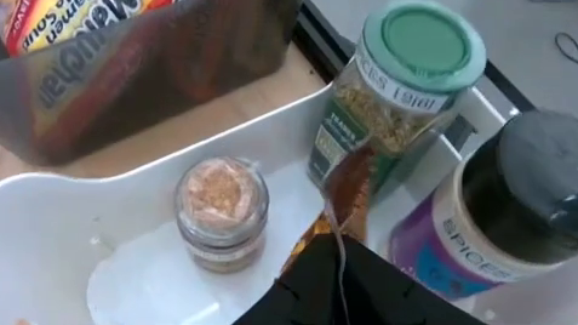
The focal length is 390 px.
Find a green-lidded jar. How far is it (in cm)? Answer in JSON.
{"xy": [418, 60], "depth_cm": 12.9}
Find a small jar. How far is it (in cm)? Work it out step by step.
Location: (222, 195)
Edges: (176, 214), (267, 214)
Apparent size = 267 − 176 = 91 px
True size ≈ 3.6 cm
Depth = focal length × true size / apparent size = 390 × 3.6 / 91 = 15.4 cm
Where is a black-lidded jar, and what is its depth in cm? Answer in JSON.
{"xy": [537, 201], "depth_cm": 10.4}
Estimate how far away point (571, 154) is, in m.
0.111
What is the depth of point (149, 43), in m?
0.180
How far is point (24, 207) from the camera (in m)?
0.136
